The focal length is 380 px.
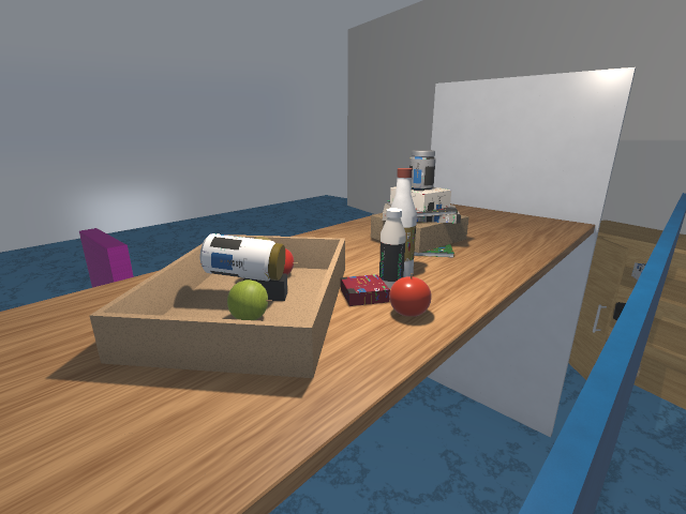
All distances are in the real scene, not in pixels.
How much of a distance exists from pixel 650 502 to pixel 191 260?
167.2cm

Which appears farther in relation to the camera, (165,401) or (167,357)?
(167,357)

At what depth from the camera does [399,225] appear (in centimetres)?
73.7

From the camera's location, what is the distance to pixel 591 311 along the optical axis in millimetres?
1861

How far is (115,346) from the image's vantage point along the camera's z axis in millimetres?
514

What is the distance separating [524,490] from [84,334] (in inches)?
57.41

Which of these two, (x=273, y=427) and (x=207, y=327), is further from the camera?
(x=207, y=327)

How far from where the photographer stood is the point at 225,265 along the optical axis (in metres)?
0.660

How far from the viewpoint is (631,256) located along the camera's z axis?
6.758 ft

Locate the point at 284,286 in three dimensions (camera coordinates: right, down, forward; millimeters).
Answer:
(-108, 55, 701)

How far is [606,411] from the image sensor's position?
26.1 centimetres

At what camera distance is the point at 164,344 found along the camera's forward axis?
1.653 ft

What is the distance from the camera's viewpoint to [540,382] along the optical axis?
1.531m

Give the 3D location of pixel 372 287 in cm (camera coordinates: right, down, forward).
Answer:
(5.5, 5.7, 70.8)

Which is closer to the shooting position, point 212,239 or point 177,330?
point 177,330

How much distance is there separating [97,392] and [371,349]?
36.0 cm

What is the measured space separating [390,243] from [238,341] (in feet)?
1.196
